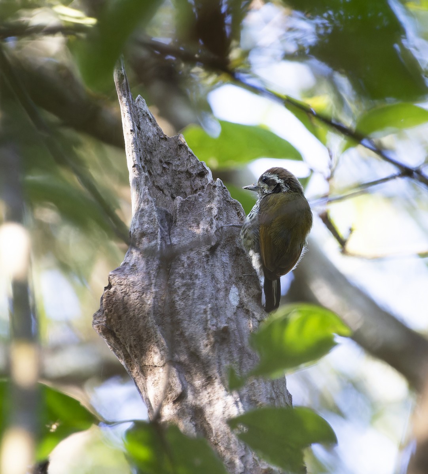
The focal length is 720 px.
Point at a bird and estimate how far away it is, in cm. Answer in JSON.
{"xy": [276, 229], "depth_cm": 44.1}
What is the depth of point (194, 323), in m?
0.313
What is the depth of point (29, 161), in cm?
25.3
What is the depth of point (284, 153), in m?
0.323
